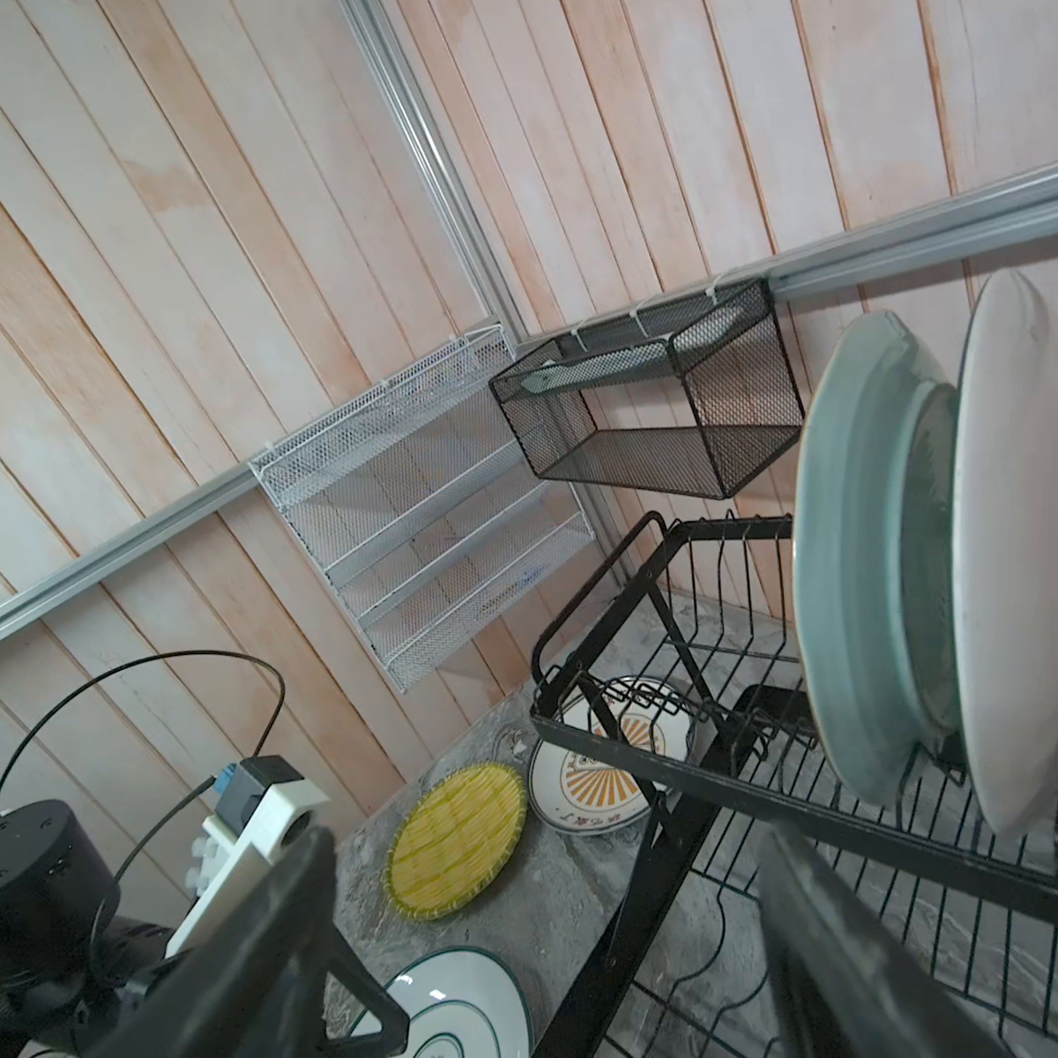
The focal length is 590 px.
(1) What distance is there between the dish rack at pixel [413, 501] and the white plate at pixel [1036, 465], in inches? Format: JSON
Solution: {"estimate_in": 26.4}
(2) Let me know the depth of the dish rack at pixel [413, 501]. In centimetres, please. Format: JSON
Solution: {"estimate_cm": 76.7}
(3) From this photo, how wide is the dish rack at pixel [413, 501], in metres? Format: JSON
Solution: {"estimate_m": 0.285}
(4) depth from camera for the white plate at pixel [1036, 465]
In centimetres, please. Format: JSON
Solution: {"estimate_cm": 17.6}
